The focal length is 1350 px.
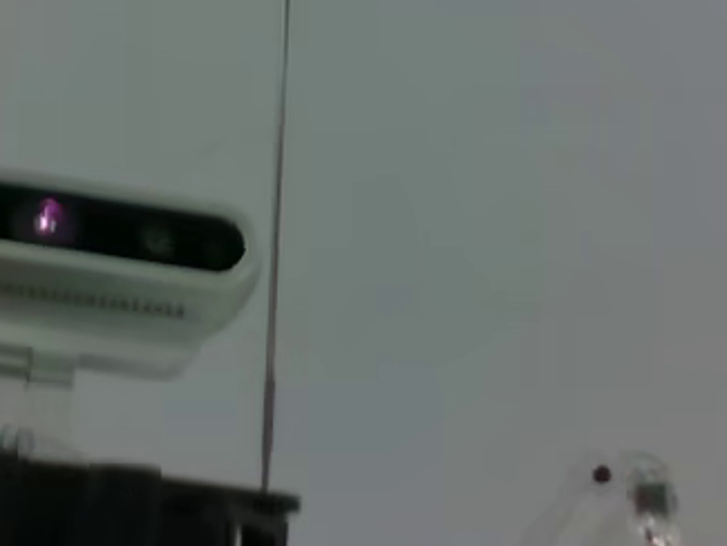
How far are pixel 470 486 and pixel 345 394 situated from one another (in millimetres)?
94

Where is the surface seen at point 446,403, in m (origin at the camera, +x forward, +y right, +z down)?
(0.819, 0.049, 0.078)

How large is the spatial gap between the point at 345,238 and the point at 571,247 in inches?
5.34

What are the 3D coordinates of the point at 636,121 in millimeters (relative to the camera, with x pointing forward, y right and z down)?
(818, 161, -90)

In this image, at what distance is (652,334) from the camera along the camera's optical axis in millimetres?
833

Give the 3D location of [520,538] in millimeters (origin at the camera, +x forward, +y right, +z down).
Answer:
(837, 93, 159)

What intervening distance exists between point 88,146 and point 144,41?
6.9 cm

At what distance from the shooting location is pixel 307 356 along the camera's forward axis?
2.639ft

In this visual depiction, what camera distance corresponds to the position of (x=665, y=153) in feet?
2.698

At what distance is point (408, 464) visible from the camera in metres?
0.819

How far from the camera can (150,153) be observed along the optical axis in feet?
2.544

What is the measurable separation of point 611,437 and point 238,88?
30.6 cm

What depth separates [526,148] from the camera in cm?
81.0

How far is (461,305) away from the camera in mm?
815

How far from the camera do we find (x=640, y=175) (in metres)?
0.822

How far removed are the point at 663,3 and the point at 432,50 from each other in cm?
13.8

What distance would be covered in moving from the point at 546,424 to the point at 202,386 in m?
0.207

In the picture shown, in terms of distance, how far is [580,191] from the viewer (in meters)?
0.818
